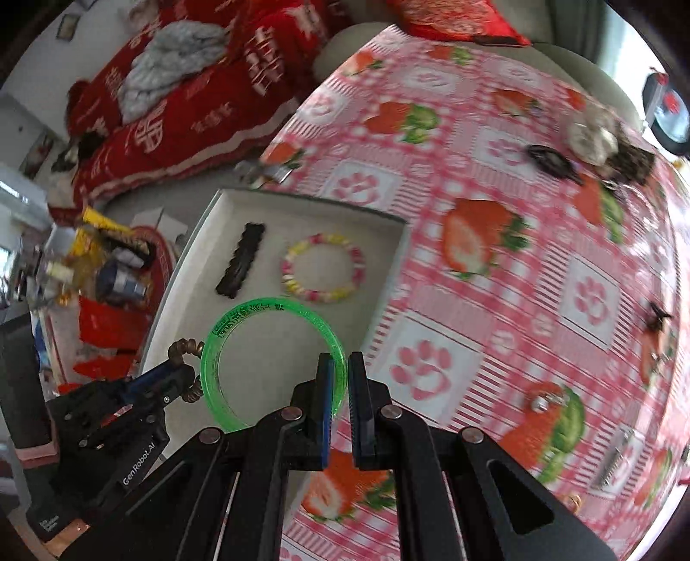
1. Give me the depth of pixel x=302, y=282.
229 millimeters
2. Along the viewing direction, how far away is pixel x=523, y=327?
174 millimeters
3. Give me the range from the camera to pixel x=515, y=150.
214 millimeters
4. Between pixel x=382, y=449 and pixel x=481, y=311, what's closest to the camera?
Pixel x=382, y=449
